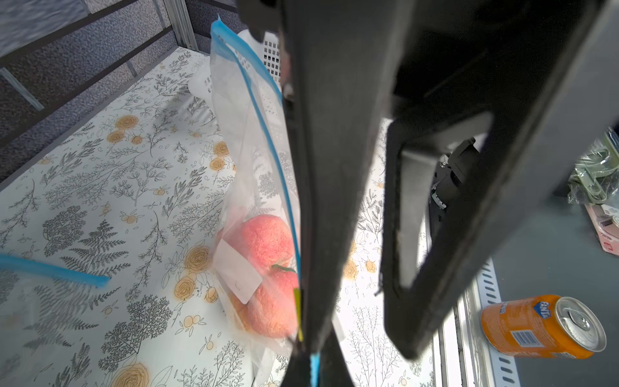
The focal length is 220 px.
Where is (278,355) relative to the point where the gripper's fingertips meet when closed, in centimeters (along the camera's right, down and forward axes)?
(-4.6, 15.2, 19.1)

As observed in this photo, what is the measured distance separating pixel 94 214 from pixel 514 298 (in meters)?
0.72

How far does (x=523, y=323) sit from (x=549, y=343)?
2.6 centimetres

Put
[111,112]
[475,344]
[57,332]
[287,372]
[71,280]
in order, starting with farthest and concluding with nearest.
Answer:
[111,112], [475,344], [71,280], [57,332], [287,372]

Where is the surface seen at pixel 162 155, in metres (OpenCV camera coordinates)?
(-0.290, -0.065, 0.417)

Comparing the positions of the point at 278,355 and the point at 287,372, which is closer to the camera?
the point at 287,372

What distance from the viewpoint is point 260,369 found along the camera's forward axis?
277 mm

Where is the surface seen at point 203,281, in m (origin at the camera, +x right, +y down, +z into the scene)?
(-0.160, 0.122, 0.318)

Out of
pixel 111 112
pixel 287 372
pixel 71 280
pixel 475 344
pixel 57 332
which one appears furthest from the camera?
pixel 111 112

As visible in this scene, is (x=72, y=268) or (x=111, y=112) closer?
(x=72, y=268)

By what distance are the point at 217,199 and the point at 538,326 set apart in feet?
1.58

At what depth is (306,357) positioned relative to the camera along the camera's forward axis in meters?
0.07

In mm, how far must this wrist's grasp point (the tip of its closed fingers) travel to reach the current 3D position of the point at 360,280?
283

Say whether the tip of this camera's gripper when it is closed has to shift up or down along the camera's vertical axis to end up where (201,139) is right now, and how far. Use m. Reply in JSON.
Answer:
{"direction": "up", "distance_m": 0.154}

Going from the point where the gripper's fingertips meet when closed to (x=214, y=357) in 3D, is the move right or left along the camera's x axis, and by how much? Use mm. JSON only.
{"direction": "left", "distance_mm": 126}

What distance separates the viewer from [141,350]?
0.882 feet

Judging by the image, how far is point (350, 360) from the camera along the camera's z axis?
297 millimetres

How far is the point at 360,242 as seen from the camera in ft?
1.28

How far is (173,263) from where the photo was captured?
324 millimetres

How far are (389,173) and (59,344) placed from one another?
418 millimetres

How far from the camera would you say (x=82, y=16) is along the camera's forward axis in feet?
1.38

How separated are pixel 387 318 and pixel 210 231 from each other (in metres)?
0.35

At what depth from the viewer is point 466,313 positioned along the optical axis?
356 millimetres

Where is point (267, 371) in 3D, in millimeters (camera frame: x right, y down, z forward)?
(-58, 214, 277)

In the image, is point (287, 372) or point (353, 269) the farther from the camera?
point (353, 269)

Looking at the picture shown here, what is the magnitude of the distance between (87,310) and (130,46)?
1.806ft

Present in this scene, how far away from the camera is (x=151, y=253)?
32.6cm
